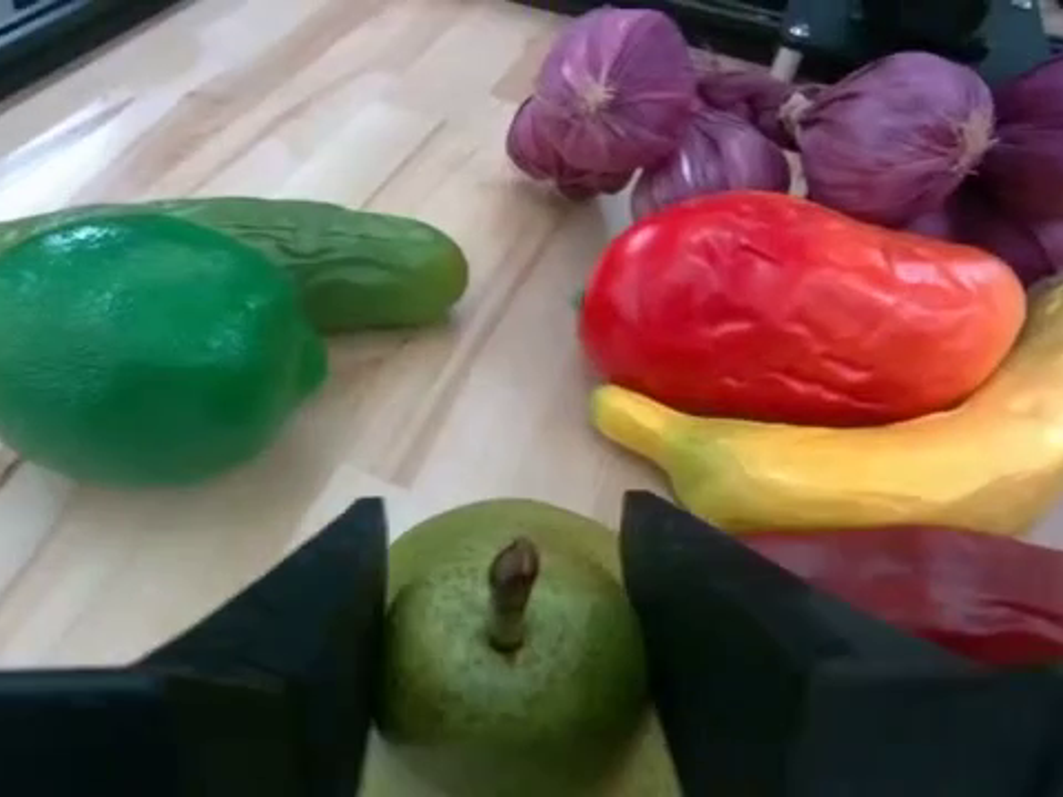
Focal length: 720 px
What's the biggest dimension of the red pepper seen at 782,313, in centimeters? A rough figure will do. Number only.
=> 11
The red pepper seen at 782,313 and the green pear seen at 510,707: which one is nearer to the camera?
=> green pear
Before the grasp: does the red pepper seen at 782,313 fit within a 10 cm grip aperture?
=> yes
